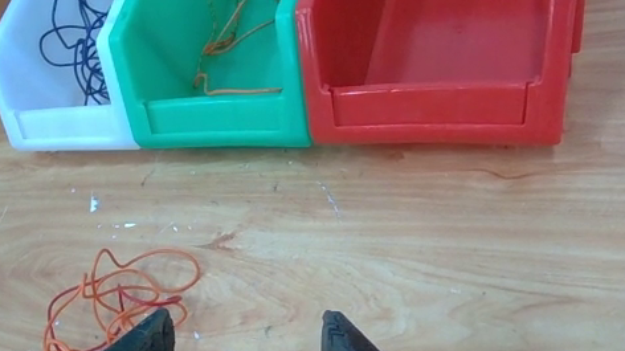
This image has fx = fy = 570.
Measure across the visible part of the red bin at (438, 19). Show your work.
Actual size ≈ 12.2 cm
Opposite edges: (299, 41), (579, 41)
Apparent size = 579 - 299 = 280 px
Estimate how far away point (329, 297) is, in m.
0.294
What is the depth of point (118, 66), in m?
0.337
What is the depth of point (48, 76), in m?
0.423
